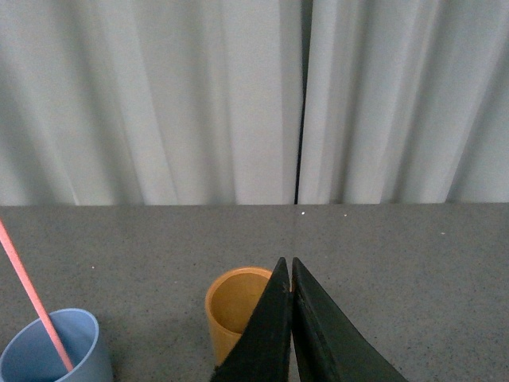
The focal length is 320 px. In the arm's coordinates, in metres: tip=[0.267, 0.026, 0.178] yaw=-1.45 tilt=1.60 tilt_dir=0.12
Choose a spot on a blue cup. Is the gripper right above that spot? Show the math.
Blue cup: at (30, 358)
Going straight down, the gripper lands: below the picture
Error right in the picture ≈ -0.225 m
Error up in the picture ≈ 0.107 m
Picture right, in the arm's axes = (cos(yaw), sin(yaw)) = (cos(-1.45), sin(-1.45)) = (0.121, -0.993)
Picture up, in the arm's axes = (-sin(yaw), cos(yaw)) = (0.993, 0.121)
Move = error right × picture right + error up × picture up = -0.225 × (0.121, -0.993) + 0.107 × (0.993, 0.121) = (0.079, 0.236) m
New position = tip + move = (0.267, 0.026) + (0.079, 0.236) = (0.346, 0.262) m
Length of the move = √(0.079² + 0.236²) = 0.249 m
Lined up (within 0.02 m)? 0.249 ≥ 0.02, so no
